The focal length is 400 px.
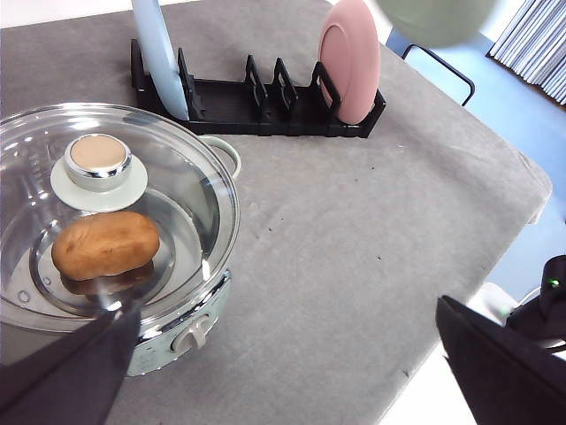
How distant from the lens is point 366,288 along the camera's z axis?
0.55 metres

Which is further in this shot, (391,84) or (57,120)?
(391,84)

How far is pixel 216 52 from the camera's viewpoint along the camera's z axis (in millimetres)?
794

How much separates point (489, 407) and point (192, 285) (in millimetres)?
284

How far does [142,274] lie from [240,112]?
0.36 meters

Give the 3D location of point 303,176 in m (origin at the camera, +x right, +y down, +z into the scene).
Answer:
(0.015, -0.057, 0.650)

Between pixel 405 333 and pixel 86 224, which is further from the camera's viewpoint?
pixel 405 333

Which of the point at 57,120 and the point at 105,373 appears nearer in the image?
the point at 105,373

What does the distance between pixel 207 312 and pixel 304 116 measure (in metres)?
0.46

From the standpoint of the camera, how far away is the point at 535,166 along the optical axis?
2.917 ft

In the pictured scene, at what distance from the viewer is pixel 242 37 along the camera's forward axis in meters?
0.86

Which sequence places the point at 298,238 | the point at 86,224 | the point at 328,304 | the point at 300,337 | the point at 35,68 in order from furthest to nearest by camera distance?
the point at 35,68 → the point at 298,238 → the point at 328,304 → the point at 300,337 → the point at 86,224

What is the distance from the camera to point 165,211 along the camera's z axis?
47.9 centimetres

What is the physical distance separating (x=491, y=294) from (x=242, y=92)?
531mm

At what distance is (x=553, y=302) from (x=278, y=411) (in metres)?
0.37

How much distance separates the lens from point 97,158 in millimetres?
307

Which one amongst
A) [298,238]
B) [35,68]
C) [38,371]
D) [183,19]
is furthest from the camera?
[183,19]

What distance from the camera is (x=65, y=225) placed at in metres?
0.43

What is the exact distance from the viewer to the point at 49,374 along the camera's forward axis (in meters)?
0.09

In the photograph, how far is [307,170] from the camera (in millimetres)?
662

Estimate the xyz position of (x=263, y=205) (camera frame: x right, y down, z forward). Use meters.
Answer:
(-0.045, -0.009, 0.588)

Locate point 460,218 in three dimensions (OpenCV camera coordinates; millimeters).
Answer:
(290, 11, 704)

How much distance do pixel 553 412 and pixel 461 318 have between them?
0.114 ft
